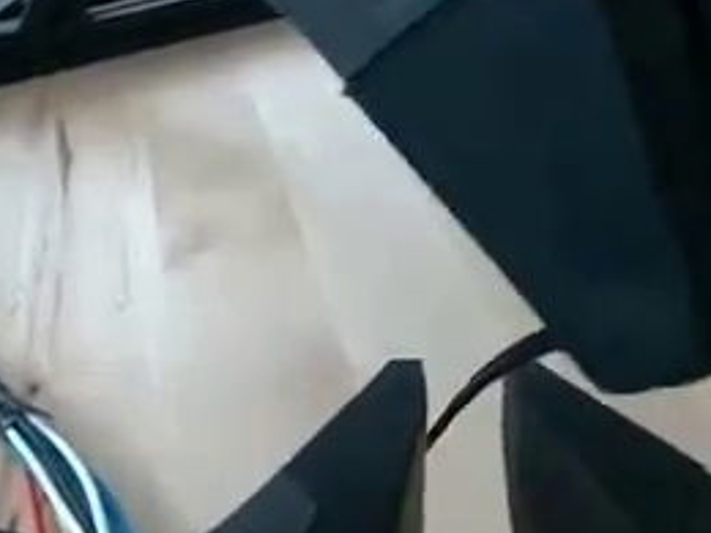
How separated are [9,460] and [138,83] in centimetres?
23.5

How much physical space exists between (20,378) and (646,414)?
7.01 inches

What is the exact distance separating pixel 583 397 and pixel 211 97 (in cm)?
33.7

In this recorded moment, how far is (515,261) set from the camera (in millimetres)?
72

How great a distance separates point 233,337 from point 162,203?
0.293ft

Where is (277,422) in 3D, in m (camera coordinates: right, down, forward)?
(-0.020, 0.041, 0.235)

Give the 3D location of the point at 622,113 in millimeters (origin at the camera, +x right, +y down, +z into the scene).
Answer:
(20, -12, 66)

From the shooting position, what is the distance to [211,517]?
214 mm

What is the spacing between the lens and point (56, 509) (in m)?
0.219

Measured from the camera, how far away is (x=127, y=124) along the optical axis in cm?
39.3

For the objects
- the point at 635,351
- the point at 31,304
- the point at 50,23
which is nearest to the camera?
the point at 635,351

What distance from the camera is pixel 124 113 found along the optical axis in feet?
1.328

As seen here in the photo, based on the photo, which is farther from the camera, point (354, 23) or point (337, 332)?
point (337, 332)

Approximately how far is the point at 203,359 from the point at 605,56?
209 millimetres

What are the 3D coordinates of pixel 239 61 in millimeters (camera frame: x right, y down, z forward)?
(-56, -100, 431)

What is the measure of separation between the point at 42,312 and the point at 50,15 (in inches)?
8.30

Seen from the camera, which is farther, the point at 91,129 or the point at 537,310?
the point at 91,129

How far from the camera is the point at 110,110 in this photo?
0.410 meters

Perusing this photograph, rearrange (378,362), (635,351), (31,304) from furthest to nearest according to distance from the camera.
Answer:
(31,304)
(378,362)
(635,351)

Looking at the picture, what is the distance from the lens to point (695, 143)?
0.222ft

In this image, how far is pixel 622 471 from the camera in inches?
2.91

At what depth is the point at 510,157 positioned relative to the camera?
0.070 m

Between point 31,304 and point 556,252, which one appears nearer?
point 556,252
